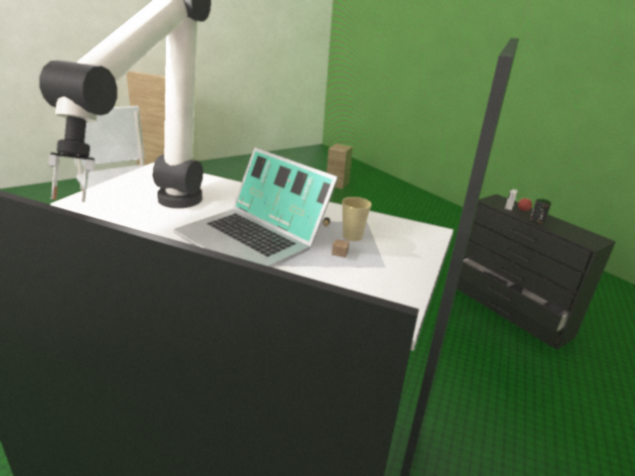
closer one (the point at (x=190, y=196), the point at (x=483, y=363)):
the point at (x=190, y=196)
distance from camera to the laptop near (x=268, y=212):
1.38 m
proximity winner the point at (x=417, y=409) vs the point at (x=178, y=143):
the point at (x=417, y=409)
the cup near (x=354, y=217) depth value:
1.30 m
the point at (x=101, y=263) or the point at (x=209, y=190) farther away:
the point at (x=209, y=190)
